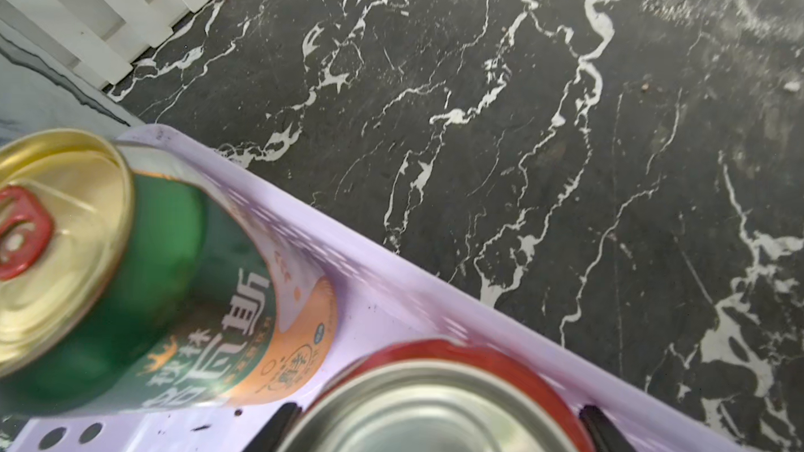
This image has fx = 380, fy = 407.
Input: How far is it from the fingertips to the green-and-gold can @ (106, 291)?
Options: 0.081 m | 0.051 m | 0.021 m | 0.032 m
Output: 0.081 m
